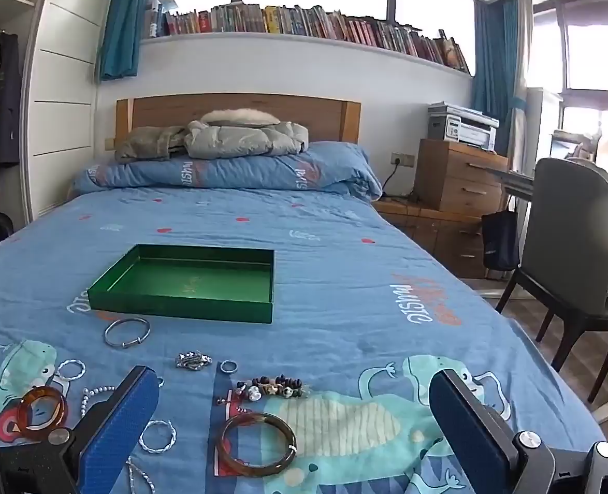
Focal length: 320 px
| the small charm seen at (194,360)-the green tray seen at (184,308) closer to camera | small charm |
| larger camera distance the point at (409,274) or the point at (413,321) | point at (409,274) |
| depth to the point at (42,225) (mm) | 830 |
| the green tray seen at (184,308) → the point at (113,95) length (mm) | 2036 |
